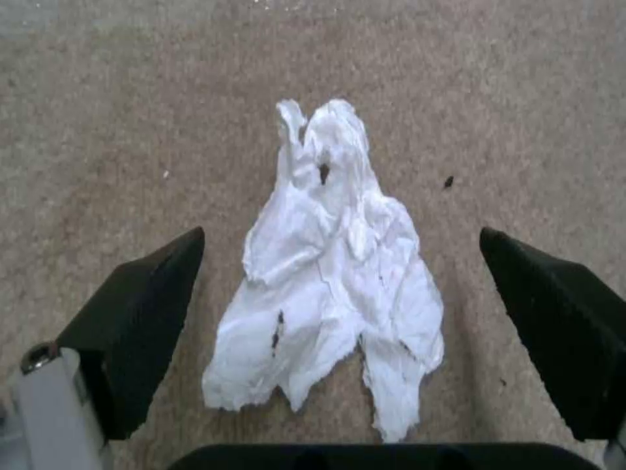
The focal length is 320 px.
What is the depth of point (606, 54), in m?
0.172
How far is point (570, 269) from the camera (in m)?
0.089
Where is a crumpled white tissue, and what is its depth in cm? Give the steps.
Pixel: (332, 274)
Opposite edges: (244, 245), (441, 298)
Span in pixels = sqrt((441 - 244)**2 + (298 - 245)**2) = 204 px
True span ~ 7.3 cm
Depth = focal length * true span / span in pixels = 320 * 7.3 / 204 = 11.5 cm
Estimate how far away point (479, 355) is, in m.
0.126
